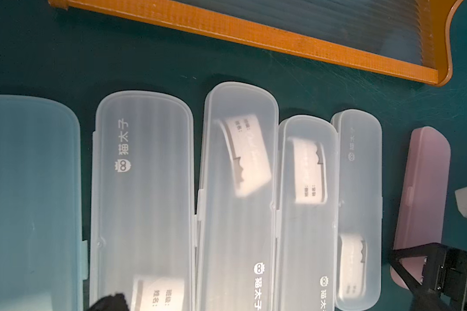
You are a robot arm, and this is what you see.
Estimate how much forward motion is left before the fingertips come level with the case near (142, 159).
(a) 53.2 centimeters (b) 13.0 centimeters (c) 26.3 centimeters
-> b
How far does the case near (142, 159) sit to either side of the jaws?
(a) 10.0 centimeters left (b) 10.0 centimeters right
-> a
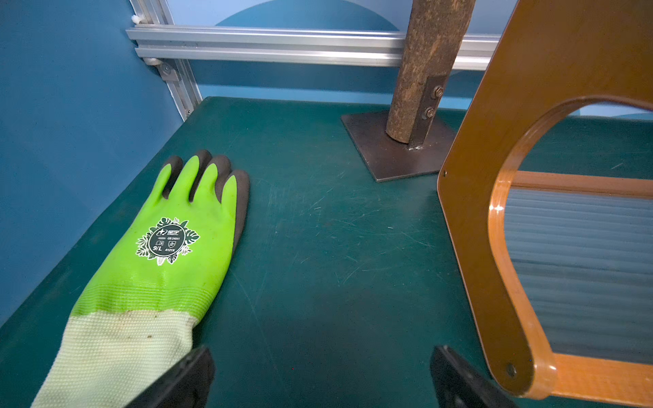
Estimate how much forward motion is left before the fingertips come level with the green glove.
(a) 27.7 centimeters (b) 6.0 centimeters (c) 2.8 centimeters (d) 12.9 centimeters
-> b
How far does the dark base plate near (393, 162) sit to either side of the jaws?
(a) 8.0 centimeters right (b) 8.0 centimeters left
-> a
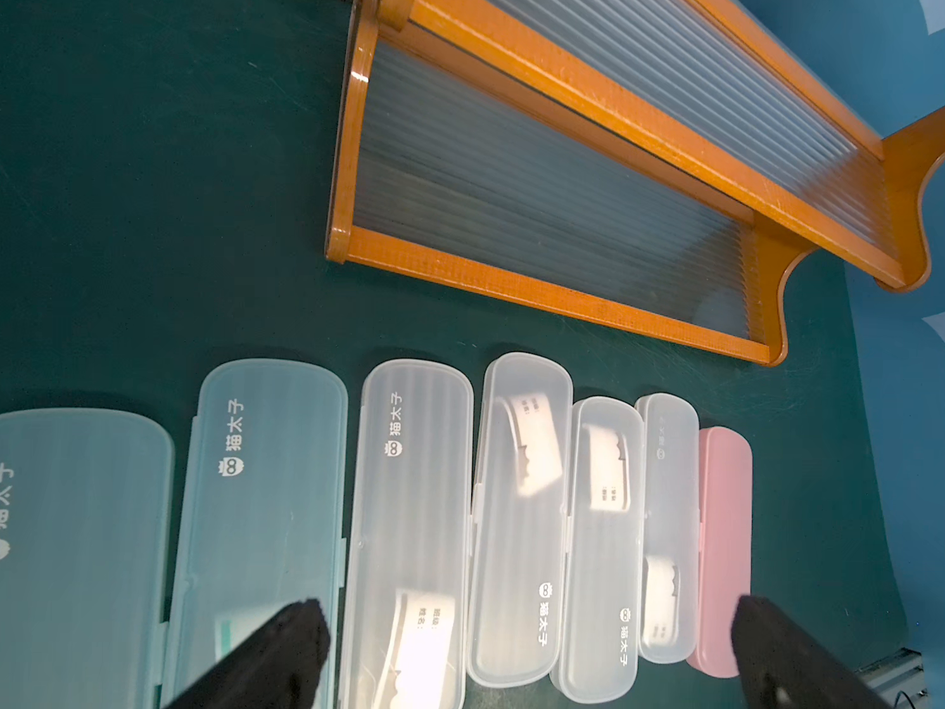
Estimate how much forward motion is left before the fingertips come level with the case near (599, 640).
(a) 13.3 centimeters (b) 7.1 centimeters (c) 47.4 centimeters (d) 25.1 centimeters
-> a
How far does the case near (599, 640) sit to either side of the jaws?
(a) 5.1 centimeters right (b) 5.1 centimeters left
-> a
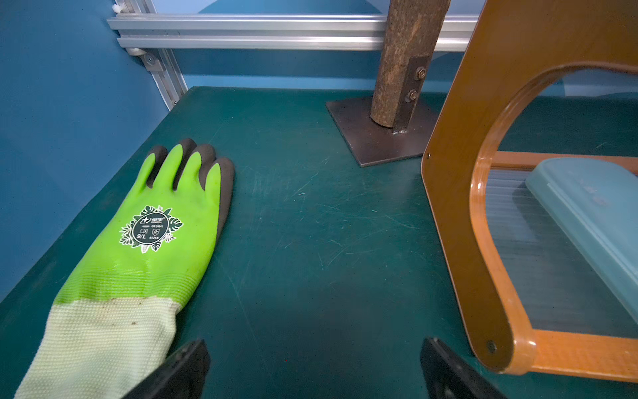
Estimate how much forward motion is left before the fingertips come level with the green glove.
(a) 6.4 centimeters (b) 1.5 centimeters (c) 3.0 centimeters (d) 13.3 centimeters
-> a
How far does the green glove sit to either side of the jaws?
(a) 13.5 centimeters left (b) 13.5 centimeters right
-> a
